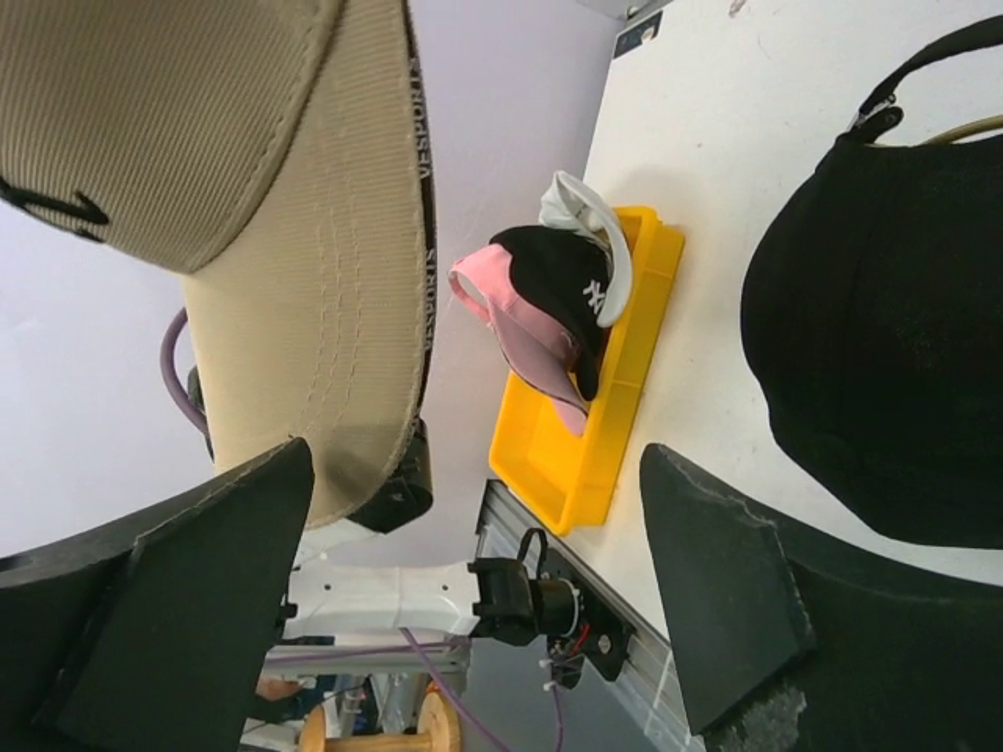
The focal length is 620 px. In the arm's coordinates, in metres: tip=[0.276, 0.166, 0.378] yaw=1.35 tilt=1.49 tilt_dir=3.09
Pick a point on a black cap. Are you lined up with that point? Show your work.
Black cap: at (894, 347)
Going straight down, the gripper lands at: (934, 536)
Error right in the picture ≈ 0.038 m (measured in the arm's xy plane; from this camera angle, the point appears left of the landing spot)
Error up in the picture ≈ 0.042 m
Picture right, in the arm's axes = (cos(yaw), sin(yaw)) = (cos(1.35), sin(1.35)) = (0.219, 0.976)
Picture up, in the arm's axes = (-sin(yaw), cos(yaw)) = (-0.976, 0.219)
Move = error right × picture right + error up × picture up = 0.038 × (0.219, 0.976) + 0.042 × (-0.976, 0.219) = (-0.033, 0.046) m
New position = tip + move = (0.276, 0.166) + (-0.033, 0.046) = (0.243, 0.212) m
Length of the move = √((-0.033)² + 0.046²) = 0.057 m
Lined up (within 0.02 m)? 0.057 ≥ 0.02, so no
